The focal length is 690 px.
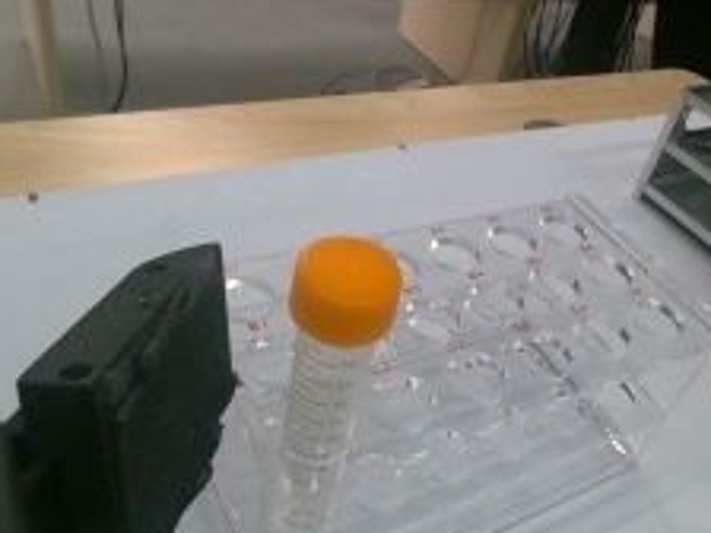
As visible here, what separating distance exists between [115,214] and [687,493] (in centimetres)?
27.0

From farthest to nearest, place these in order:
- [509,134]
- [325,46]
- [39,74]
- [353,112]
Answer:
[325,46], [39,74], [353,112], [509,134]

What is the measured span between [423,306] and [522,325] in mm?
30

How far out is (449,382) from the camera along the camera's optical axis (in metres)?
0.183

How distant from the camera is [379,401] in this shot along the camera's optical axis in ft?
0.570

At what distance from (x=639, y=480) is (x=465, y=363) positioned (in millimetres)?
113

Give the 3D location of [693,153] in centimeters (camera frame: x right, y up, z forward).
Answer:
(19.1, 6.4, 37.5)

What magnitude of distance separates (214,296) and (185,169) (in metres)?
0.325

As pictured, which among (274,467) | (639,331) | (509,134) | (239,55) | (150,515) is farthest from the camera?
(239,55)

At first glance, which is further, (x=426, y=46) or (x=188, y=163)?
(x=426, y=46)

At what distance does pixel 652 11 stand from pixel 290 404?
66.37 inches

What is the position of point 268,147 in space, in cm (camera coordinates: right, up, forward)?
(-5.3, 7.3, 43.3)

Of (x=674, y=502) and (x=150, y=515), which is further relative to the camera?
(x=674, y=502)

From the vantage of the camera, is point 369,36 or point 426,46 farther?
point 369,36

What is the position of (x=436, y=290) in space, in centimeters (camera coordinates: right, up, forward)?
(2.5, -0.7, 21.1)

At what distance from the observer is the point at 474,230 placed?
23.7 cm

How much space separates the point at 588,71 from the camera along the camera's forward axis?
5.035ft

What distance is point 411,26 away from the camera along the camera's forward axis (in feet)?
7.577

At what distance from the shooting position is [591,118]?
540 millimetres

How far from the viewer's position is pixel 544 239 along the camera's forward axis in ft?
0.784

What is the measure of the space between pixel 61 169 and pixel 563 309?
0.287 m

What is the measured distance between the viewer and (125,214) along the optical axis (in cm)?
32.7

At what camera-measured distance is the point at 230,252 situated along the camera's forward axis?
0.318m
